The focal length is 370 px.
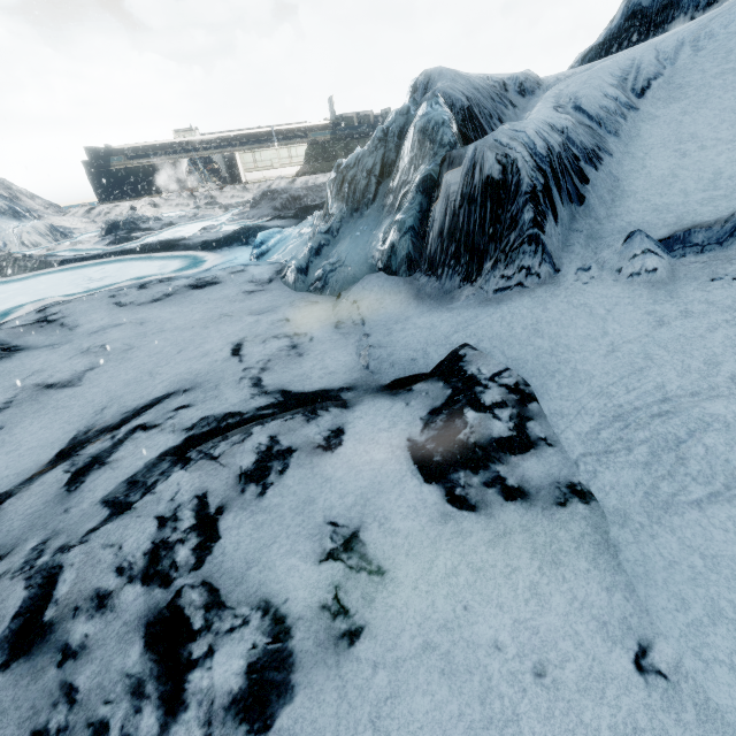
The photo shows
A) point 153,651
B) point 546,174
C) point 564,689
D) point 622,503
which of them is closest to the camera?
point 564,689

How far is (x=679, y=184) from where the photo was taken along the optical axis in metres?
6.31

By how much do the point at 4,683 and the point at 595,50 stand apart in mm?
24874

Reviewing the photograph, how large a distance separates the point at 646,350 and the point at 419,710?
14.7ft

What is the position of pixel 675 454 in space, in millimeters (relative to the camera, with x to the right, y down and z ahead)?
(2967, 837, 3549)

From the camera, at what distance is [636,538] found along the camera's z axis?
321cm

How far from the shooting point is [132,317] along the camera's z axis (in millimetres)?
10430

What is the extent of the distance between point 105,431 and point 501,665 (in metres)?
6.02

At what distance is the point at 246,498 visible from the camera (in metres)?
3.93

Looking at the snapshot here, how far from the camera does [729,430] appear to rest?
3475 mm

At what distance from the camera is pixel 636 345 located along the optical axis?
463 centimetres

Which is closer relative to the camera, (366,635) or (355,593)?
(366,635)

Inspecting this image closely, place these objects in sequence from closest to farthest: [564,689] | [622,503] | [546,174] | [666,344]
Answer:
[564,689] → [622,503] → [666,344] → [546,174]

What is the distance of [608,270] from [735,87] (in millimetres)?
5496

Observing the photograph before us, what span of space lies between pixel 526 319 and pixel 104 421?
7036mm

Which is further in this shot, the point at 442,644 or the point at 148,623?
the point at 148,623

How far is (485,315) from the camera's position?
619 cm

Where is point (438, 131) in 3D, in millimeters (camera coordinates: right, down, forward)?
(1619, -5408, 8422)

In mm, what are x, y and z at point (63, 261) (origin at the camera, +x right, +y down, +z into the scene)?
(-15240, -5330, 18438)

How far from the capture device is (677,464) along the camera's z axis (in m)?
3.49

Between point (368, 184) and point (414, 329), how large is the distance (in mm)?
5882

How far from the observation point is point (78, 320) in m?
10.8
